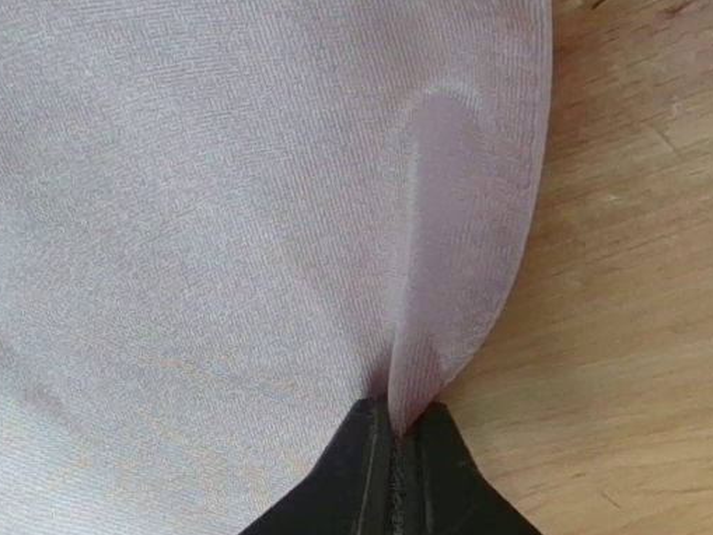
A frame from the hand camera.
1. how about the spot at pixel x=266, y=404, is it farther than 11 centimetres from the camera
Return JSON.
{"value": true}
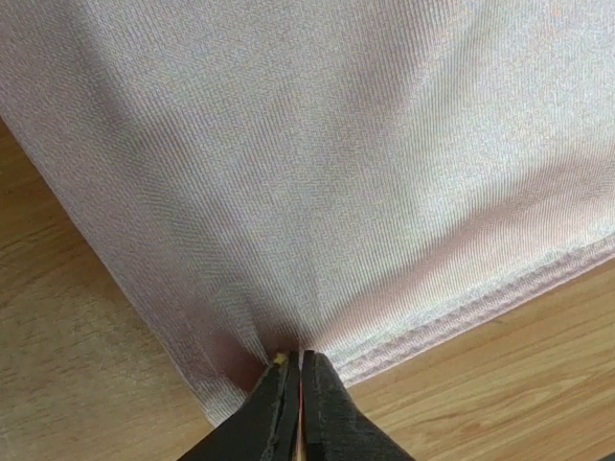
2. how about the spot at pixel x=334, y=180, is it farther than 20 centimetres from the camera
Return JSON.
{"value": false}
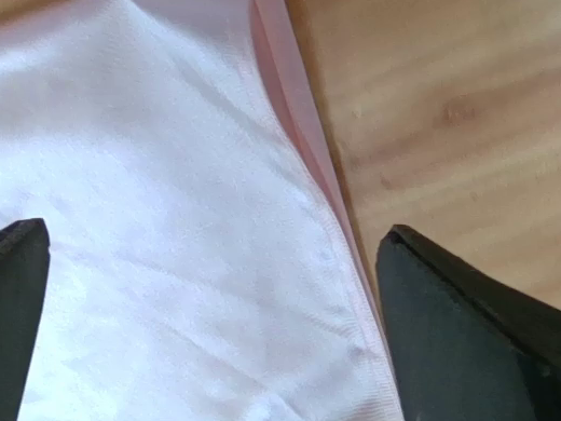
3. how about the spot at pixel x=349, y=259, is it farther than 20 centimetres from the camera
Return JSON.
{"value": true}
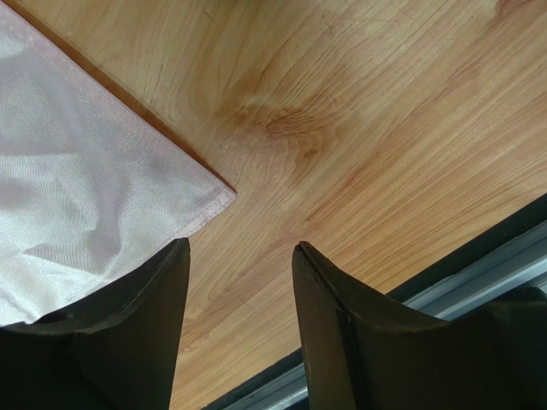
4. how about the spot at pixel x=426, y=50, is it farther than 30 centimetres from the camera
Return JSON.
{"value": false}
